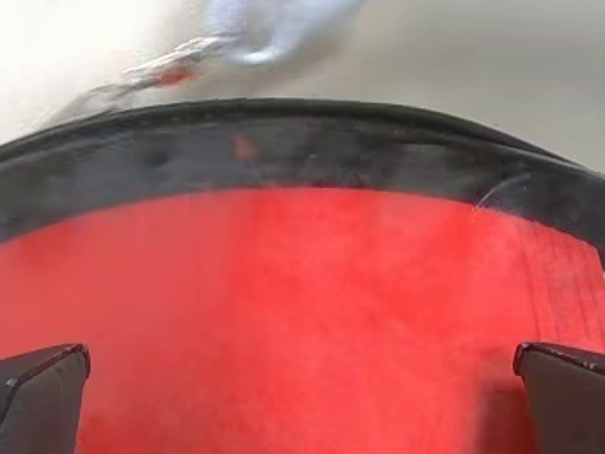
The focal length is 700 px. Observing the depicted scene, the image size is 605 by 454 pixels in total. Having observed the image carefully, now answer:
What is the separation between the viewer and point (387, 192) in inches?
5.29

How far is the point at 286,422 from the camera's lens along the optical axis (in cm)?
10.6

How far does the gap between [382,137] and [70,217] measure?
0.062m

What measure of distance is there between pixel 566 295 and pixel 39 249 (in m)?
0.094

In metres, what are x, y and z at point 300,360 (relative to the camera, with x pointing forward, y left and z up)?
(0.113, 0.000, -0.022)

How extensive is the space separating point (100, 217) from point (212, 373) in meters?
0.041

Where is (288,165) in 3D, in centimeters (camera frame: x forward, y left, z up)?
(13.8, 0.3, 1.1)

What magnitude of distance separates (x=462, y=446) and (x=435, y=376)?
0.012m

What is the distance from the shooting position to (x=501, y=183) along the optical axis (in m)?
0.133

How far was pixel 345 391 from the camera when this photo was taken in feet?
0.358

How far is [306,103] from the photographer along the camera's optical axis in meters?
0.142

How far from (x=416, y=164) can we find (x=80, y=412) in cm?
7.5

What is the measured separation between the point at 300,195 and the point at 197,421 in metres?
0.049

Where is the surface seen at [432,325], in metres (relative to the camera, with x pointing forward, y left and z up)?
(0.117, -0.021, -0.016)

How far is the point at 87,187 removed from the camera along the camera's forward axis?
13.7 centimetres

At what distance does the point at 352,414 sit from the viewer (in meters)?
0.106

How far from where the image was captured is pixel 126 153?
141mm

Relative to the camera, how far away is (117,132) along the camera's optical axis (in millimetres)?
143
